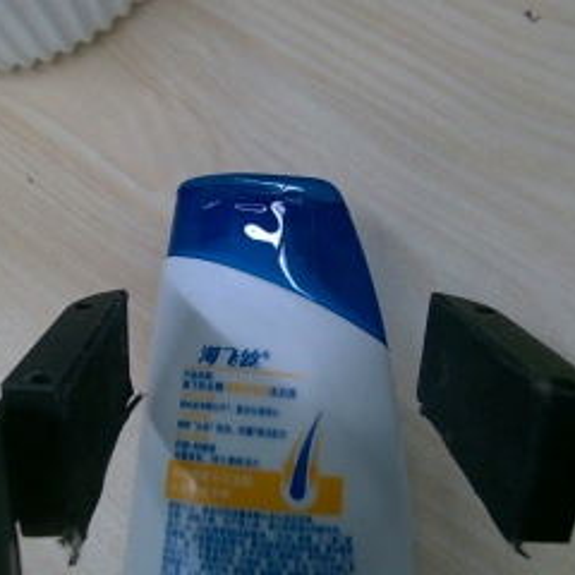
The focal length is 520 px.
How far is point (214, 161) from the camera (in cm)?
15.9
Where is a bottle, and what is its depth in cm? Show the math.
Location: (271, 492)
Endpoints: (152, 374), (389, 374)
Size in pixels = 389 - 152 = 237 px
Actual size: about 5.0 cm
Depth = focal length * actual size / size in pixels = 520 * 5.0 / 237 = 11.0 cm
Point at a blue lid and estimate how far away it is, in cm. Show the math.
Location: (264, 224)
Endpoints: (181, 191), (365, 266)
Size in pixels = sqrt((365 - 181)^2 + (266 - 191)^2) = 199 px
Actual size: about 4.6 cm
Depth = focal length * actual size / size in pixels = 520 * 4.6 / 199 = 12.0 cm
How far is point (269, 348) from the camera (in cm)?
10.7
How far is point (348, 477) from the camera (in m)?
0.102
